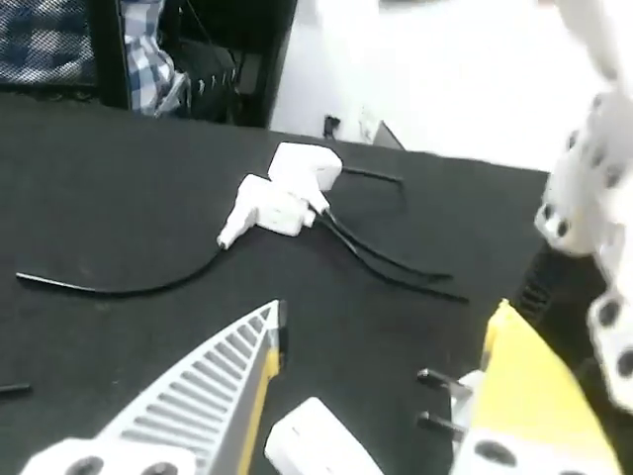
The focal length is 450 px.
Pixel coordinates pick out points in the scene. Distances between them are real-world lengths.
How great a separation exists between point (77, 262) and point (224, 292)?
0.277 ft

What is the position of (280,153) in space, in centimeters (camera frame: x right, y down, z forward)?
(-2.0, -5.8, 32.3)

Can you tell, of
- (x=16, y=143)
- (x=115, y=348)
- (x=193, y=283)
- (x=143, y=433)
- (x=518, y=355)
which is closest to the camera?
(x=143, y=433)

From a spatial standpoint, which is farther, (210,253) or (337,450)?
(210,253)

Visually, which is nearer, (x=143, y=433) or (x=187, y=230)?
(x=143, y=433)

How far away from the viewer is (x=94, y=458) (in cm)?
7.2

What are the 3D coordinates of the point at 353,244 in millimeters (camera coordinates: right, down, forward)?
(34, 8, 331)

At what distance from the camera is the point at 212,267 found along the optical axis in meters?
0.281

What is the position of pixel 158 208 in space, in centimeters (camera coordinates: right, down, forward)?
(-10.2, -1.8, 30.8)

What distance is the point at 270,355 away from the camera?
0.114m

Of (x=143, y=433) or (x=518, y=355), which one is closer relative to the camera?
(x=143, y=433)

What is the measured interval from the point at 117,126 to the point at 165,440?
0.339m

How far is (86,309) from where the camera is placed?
238 mm

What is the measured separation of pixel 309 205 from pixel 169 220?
0.098 meters

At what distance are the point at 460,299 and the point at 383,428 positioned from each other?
0.123 metres

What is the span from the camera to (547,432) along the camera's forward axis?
0.079 metres

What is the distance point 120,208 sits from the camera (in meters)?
0.299

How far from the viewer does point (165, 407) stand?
0.087 meters

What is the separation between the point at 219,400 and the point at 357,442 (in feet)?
0.443

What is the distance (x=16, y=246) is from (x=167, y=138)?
15.4 cm

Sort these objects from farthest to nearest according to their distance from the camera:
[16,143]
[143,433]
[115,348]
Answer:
[16,143]
[115,348]
[143,433]

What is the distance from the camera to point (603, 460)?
72 millimetres

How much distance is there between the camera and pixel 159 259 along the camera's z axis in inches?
10.82
